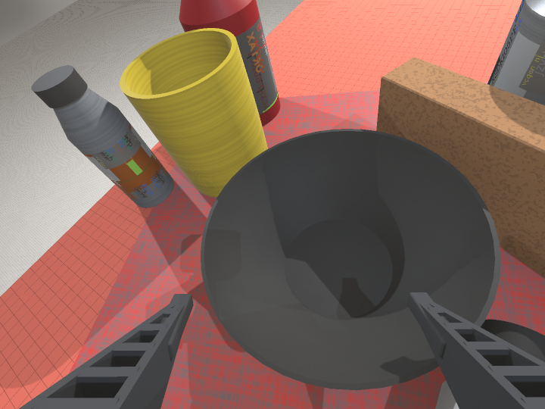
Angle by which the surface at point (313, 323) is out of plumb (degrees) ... 39
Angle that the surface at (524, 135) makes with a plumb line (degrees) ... 89
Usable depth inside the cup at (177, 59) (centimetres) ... 10
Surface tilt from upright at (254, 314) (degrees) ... 34
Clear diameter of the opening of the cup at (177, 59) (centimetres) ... 8
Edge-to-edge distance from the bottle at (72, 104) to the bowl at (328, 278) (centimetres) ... 10
